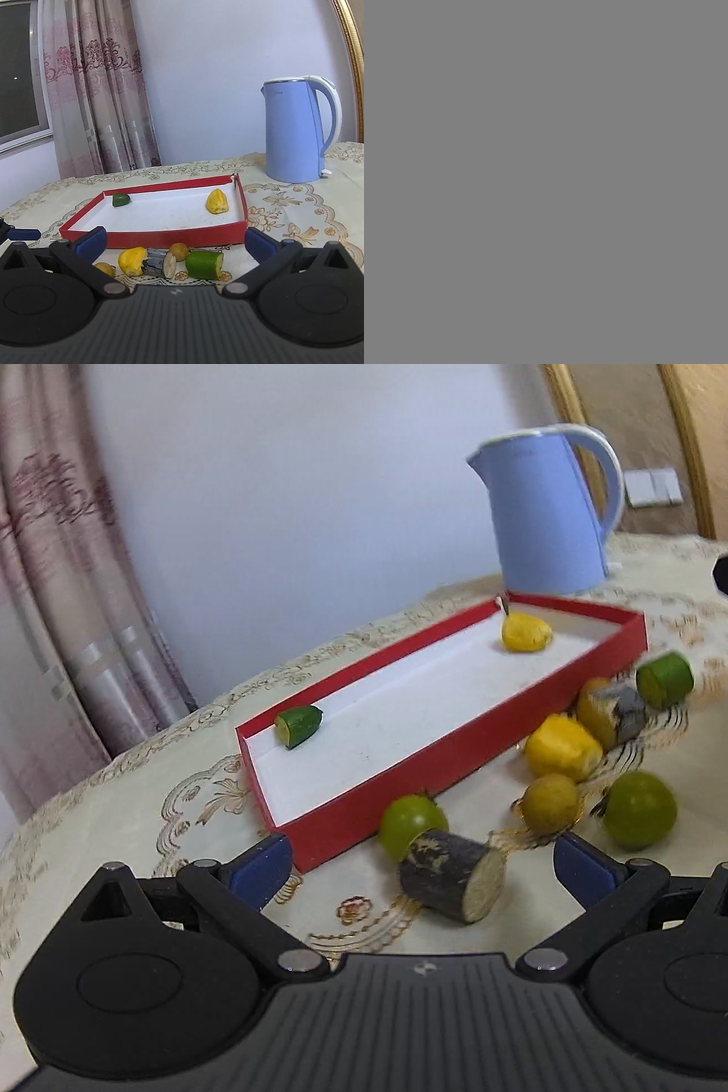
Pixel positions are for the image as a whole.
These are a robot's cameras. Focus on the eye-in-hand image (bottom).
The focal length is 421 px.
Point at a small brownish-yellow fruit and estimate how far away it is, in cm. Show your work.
Pixel: (551, 803)
Endpoints: (520, 817), (579, 791)
Size in pixels = √((579 − 520)² + (817 − 791)²) = 64 px
Physical size ≈ 3.1 cm
Distance from the camera = focal length × physical size / size in pixels = 421 × 3.1 / 64 = 20.4 cm
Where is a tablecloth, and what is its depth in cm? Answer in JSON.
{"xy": [148, 812], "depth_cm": 33.8}
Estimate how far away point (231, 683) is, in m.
1.208
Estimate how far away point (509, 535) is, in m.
0.508
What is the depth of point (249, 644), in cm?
115.9
